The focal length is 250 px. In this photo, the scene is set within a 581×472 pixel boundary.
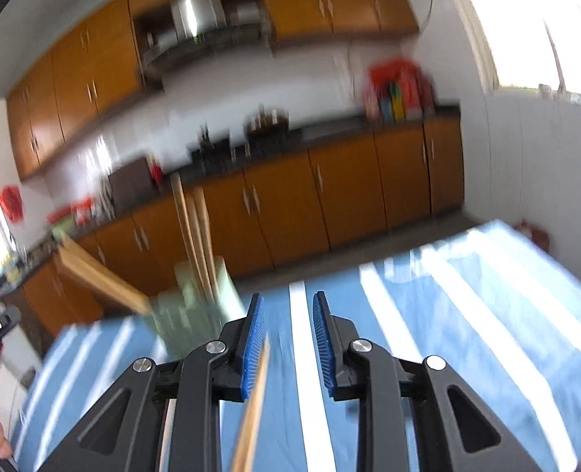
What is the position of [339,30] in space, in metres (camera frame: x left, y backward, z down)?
(-0.325, -1.172, -1.346)

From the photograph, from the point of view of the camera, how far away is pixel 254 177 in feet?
4.32

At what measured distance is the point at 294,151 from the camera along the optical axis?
1.29 m

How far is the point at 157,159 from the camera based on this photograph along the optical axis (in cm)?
169.1

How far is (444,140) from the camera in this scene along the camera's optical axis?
4.384ft

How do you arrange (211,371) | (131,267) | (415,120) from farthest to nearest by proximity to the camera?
(131,267), (415,120), (211,371)

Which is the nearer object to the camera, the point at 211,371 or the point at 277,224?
the point at 211,371

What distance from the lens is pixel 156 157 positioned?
1683 mm

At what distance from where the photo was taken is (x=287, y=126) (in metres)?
1.46

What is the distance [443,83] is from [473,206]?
0.94 metres

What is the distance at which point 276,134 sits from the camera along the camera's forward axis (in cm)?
146.8

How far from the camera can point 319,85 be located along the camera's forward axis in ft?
5.34

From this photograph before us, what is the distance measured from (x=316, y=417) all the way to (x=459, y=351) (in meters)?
0.19

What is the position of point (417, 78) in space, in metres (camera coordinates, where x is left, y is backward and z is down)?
(-0.919, -1.335, -1.143)

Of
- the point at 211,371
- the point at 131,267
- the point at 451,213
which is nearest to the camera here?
the point at 211,371

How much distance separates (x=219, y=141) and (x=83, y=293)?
1.55m

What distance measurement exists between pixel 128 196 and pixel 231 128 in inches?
39.75

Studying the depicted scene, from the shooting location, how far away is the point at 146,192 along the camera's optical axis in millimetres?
1526

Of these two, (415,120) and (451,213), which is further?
(451,213)

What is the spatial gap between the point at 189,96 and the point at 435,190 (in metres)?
1.92

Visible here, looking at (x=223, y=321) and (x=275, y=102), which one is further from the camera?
(x=275, y=102)

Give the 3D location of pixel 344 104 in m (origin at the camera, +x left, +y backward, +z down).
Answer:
(-0.422, -1.709, -1.029)

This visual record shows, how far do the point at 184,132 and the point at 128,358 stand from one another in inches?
67.81
